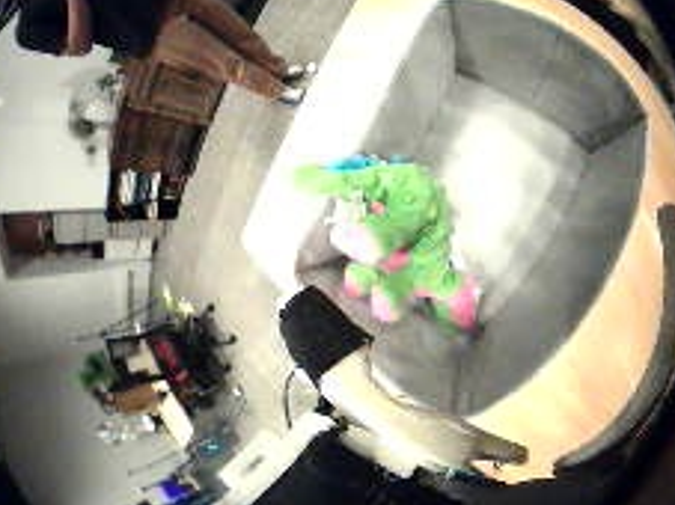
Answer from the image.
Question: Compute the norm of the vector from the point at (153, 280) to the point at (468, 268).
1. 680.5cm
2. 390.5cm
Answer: 2

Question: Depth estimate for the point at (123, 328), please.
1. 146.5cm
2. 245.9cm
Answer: 2

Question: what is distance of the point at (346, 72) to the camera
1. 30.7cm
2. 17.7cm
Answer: 1

